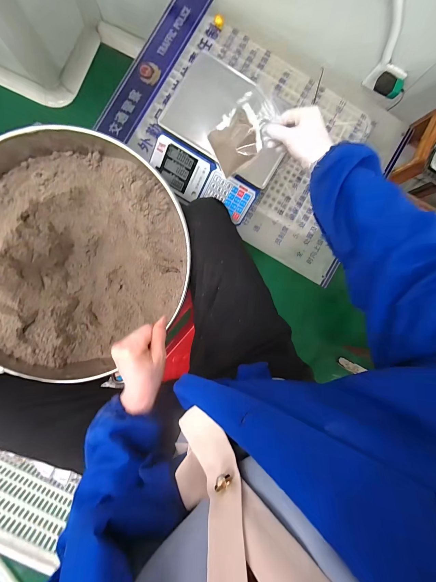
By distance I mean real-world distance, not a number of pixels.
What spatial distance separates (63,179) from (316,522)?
0.683 m

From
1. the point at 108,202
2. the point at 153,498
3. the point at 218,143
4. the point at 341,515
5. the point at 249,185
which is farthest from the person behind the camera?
the point at 249,185

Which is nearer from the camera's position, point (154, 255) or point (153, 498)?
point (153, 498)

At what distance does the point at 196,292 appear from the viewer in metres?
0.543

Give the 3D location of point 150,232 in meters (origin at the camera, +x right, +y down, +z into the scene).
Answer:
(-0.162, -0.140, 0.610)

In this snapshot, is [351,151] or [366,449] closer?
[366,449]

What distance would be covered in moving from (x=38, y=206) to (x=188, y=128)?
0.389 meters

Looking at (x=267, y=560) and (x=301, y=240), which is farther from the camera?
(x=301, y=240)

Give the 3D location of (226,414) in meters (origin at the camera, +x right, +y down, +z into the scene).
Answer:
(0.009, 0.132, 0.272)

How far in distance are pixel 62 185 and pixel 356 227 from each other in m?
0.581

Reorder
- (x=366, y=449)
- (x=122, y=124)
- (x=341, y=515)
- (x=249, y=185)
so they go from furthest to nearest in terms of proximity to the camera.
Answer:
1. (x=122, y=124)
2. (x=249, y=185)
3. (x=366, y=449)
4. (x=341, y=515)

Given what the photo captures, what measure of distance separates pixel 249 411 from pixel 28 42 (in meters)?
1.279

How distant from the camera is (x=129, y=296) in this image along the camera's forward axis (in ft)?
2.391

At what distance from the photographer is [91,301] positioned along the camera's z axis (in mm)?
678

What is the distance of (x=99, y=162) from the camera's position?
1.980 ft

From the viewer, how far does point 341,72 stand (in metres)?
0.825

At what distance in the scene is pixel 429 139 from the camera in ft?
2.235

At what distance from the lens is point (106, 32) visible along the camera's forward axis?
3.407ft

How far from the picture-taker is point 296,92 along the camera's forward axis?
0.766 m

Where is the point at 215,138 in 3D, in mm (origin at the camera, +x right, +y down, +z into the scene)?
(-5, -319, 532)

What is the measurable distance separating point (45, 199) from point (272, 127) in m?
0.479

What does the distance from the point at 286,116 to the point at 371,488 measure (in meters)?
0.513

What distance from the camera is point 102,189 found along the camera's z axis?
1.874ft
